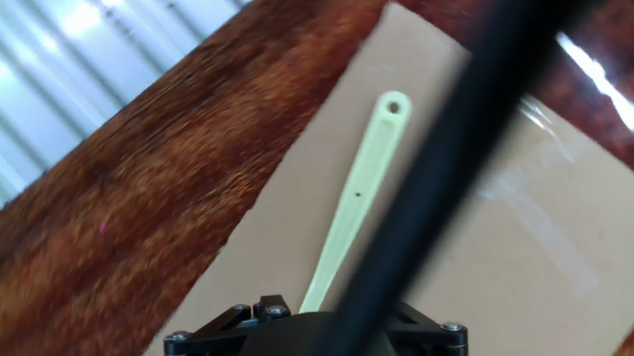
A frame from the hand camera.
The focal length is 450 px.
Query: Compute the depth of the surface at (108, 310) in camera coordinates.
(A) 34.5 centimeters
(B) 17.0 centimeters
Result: A
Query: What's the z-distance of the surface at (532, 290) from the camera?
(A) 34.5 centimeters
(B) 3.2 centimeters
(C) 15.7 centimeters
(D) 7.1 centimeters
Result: A
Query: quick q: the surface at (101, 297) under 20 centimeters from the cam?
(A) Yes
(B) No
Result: B
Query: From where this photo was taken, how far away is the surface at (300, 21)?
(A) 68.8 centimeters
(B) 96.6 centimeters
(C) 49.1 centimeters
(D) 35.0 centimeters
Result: D
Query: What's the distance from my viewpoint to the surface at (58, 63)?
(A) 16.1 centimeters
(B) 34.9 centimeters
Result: B
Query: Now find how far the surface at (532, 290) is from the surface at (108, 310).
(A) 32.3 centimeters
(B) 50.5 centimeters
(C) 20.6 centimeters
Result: A
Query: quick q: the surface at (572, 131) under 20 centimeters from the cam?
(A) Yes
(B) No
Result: B
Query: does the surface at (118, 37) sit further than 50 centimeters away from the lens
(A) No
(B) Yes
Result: A
